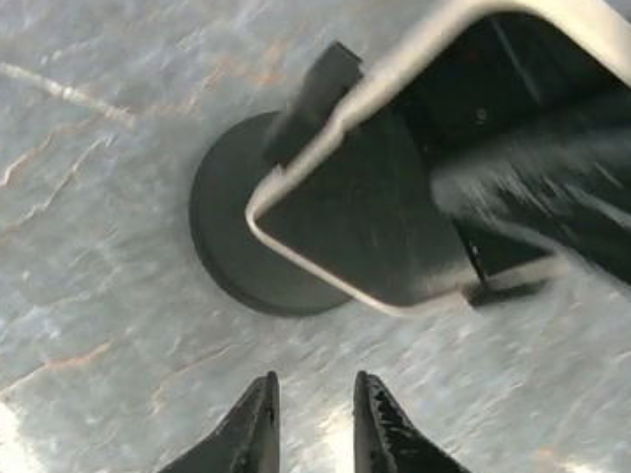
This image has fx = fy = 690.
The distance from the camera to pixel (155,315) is 354 mm.
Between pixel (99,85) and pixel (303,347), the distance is 175 mm.
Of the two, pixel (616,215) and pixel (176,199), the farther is pixel (176,199).
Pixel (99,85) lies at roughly 370 mm from the camera.
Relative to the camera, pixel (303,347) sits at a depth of 371 mm.
